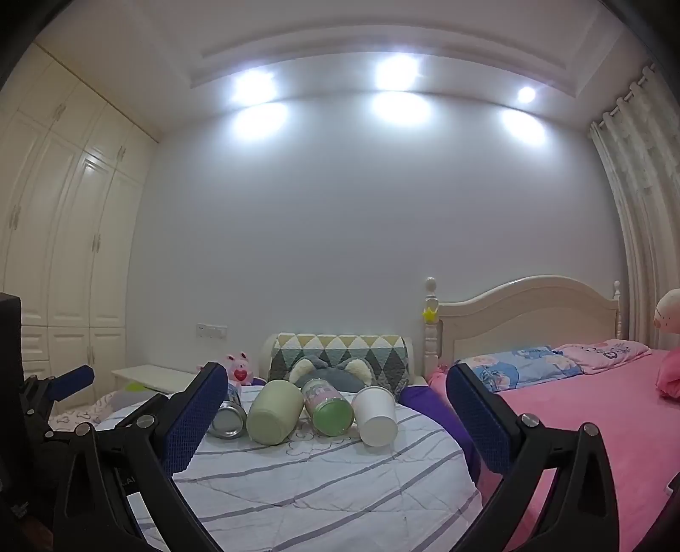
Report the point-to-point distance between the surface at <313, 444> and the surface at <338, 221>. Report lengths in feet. about 4.2 ft
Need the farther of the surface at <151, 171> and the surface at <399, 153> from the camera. the surface at <151, 171>
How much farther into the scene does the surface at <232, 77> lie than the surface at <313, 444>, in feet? about 3.3 ft
